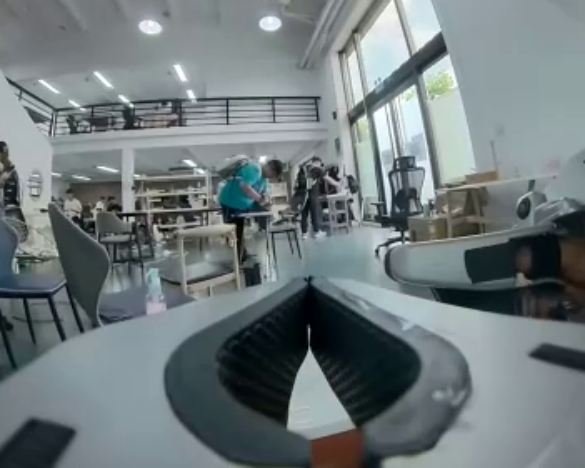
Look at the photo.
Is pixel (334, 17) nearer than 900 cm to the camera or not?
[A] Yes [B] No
A
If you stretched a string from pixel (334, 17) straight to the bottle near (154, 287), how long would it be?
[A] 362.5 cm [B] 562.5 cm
B
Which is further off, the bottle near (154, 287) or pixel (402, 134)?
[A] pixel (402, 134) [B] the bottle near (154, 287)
A
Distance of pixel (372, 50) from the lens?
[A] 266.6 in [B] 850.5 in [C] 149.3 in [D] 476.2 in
C
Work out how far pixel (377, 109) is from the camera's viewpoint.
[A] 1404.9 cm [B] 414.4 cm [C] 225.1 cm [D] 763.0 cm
B
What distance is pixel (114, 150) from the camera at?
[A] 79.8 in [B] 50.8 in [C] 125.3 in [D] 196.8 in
D
